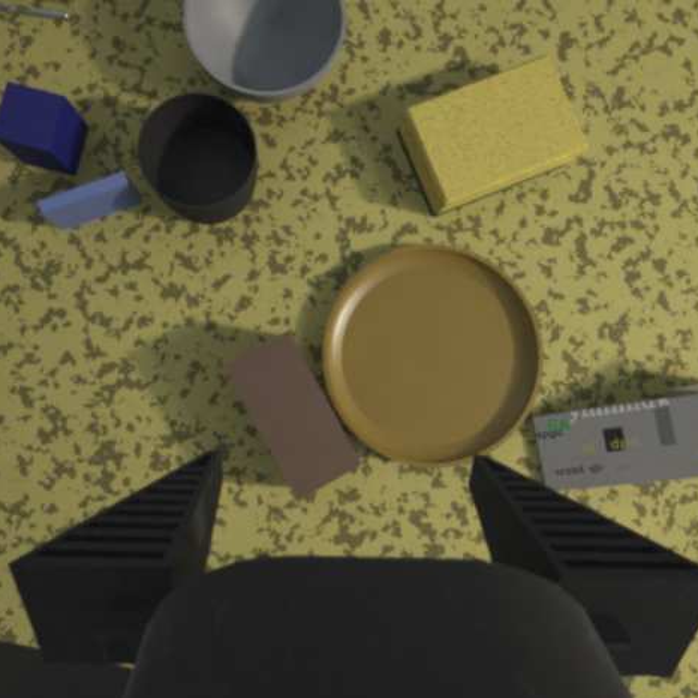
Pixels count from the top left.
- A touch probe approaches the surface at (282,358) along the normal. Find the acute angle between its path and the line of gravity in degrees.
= 0
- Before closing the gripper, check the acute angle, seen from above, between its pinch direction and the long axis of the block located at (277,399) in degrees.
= 60
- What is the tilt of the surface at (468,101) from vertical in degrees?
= 90
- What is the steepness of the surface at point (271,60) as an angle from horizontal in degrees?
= 0
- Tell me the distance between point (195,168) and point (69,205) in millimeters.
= 88
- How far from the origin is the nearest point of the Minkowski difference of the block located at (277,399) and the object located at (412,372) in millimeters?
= 4
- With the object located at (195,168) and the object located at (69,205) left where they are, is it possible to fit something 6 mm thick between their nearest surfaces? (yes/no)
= yes
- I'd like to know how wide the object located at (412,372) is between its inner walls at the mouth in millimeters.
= 149
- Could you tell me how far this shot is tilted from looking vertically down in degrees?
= 9
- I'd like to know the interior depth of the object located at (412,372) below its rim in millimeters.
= 9
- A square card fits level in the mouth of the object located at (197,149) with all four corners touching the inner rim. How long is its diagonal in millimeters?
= 73
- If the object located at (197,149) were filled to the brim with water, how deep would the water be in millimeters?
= 37
